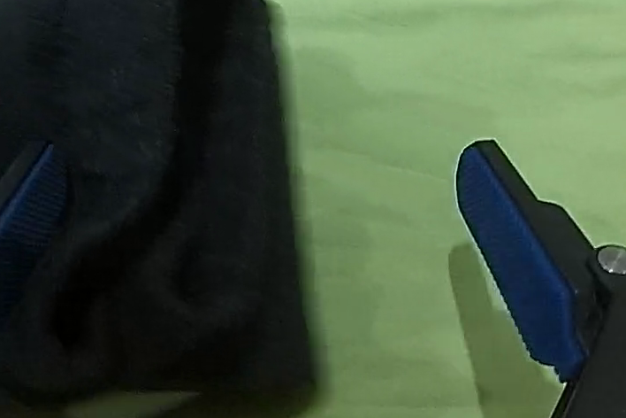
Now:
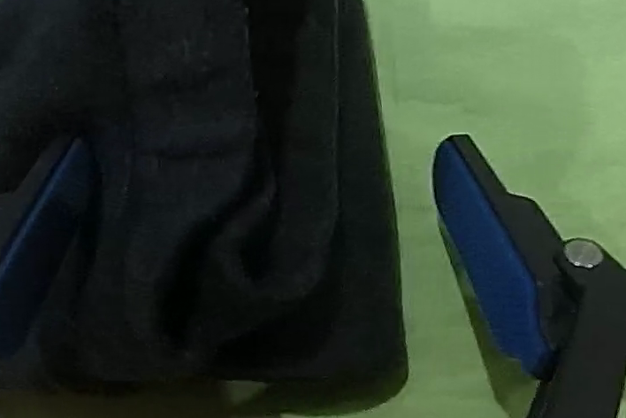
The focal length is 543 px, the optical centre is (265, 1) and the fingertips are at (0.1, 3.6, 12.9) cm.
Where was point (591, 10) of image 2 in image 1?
[496, 74]
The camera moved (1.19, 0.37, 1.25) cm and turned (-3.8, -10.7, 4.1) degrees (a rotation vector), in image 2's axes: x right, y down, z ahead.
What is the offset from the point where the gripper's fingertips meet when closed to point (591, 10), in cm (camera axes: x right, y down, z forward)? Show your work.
In image 1: (496, 74)
Lens distortion: too large to triangulate
Depth by eye ≈ 13.4 cm
Right of the camera ≈ 9.2 cm
Down from the camera ≈ 0.2 cm
From the fingertips = (right, down, depth) - fingertips = (9.2, 0.2, 13.4) - (0.1, 3.6, 12.9) = (9.1, -3.4, 0.5) cm
Between the fingers? no
